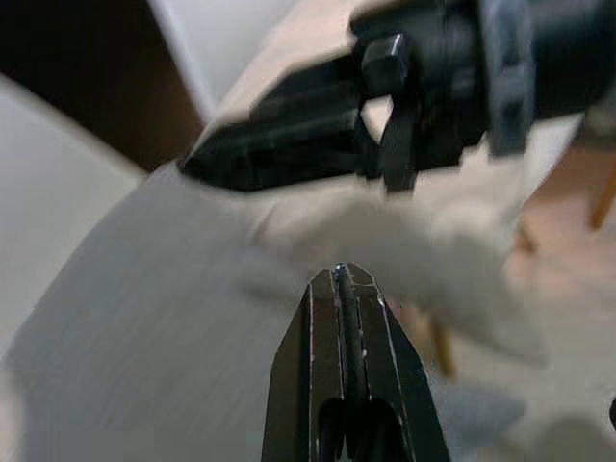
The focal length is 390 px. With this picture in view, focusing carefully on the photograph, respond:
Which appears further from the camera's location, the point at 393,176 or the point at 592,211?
the point at 592,211

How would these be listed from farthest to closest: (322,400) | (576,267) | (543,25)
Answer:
1. (576,267)
2. (543,25)
3. (322,400)

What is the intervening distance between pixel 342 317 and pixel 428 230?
0.671 feet

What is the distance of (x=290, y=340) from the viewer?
0.275 feet

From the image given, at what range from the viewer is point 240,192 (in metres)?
0.157

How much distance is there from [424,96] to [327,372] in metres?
0.100

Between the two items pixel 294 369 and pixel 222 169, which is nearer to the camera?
pixel 294 369

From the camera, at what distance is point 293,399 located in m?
0.068

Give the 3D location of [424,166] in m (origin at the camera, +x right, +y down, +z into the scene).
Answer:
(0.043, -0.024, 0.150)

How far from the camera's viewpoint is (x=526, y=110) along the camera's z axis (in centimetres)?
12.0

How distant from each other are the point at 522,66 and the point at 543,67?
0.010 meters

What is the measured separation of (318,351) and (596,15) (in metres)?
0.122

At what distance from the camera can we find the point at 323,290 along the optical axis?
3.67 inches

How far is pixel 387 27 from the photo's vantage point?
0.428 ft

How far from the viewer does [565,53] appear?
11.5 centimetres

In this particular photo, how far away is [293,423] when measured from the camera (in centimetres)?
6.5

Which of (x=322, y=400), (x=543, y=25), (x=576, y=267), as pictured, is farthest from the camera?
(x=576, y=267)

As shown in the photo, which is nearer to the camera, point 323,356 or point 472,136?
point 323,356

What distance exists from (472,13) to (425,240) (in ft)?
0.557

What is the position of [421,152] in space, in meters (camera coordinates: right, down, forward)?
(0.040, -0.029, 0.145)

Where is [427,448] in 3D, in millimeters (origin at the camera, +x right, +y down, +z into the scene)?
(19, 35, 63)

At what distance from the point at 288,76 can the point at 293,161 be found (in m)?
0.047

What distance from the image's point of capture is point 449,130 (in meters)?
0.136
